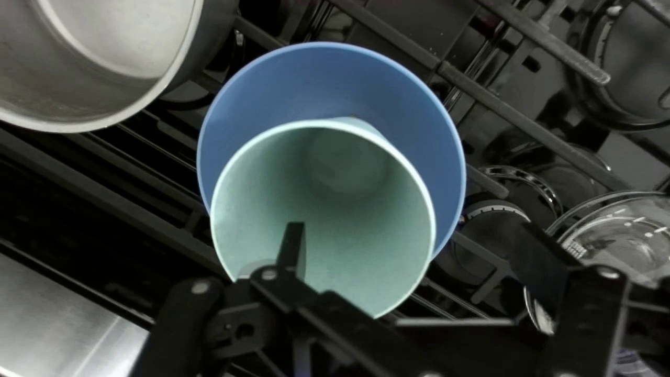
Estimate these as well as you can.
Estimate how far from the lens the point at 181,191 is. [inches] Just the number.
13.3

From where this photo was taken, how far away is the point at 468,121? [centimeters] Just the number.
28.9

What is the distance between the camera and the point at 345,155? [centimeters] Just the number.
30.1

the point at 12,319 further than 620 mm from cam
Nope.

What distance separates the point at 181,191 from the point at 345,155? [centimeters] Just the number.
15.0

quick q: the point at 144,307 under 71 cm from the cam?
Yep.

